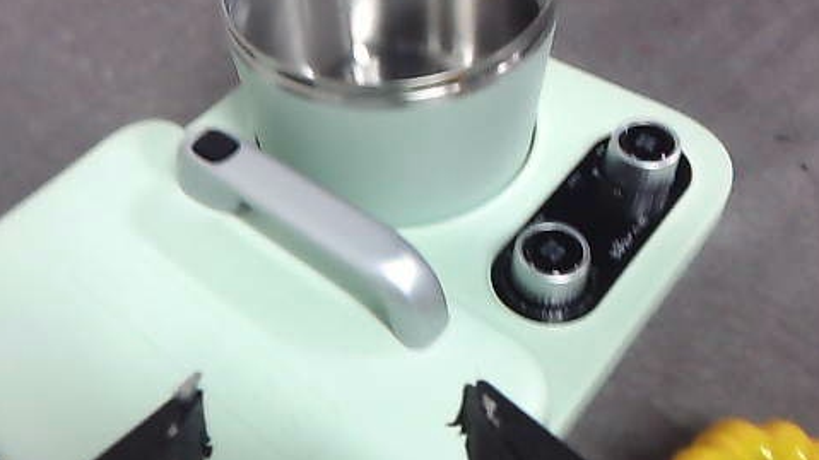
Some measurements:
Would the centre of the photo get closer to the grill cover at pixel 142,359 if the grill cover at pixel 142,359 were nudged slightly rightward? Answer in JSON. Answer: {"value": "yes"}
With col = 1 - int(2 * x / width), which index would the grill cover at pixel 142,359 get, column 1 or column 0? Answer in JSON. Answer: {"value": "column 1"}
